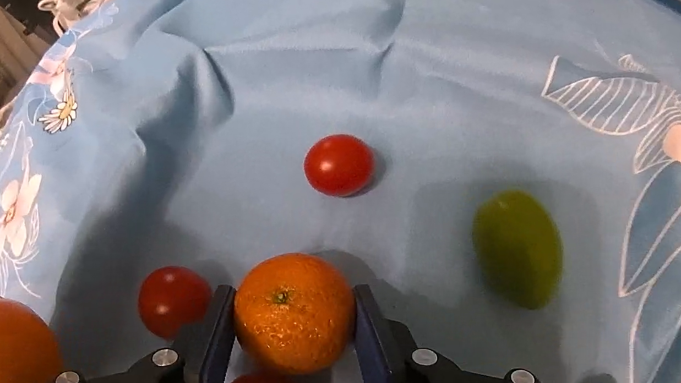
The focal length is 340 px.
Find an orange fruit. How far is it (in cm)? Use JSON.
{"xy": [294, 304], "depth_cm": 9.6}
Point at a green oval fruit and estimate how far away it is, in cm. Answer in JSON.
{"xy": [517, 242], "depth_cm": 9.5}
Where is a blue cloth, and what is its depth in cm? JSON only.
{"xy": [382, 1], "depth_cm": 17.7}
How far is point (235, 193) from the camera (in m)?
0.165
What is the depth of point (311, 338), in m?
0.093
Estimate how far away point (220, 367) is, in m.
0.084
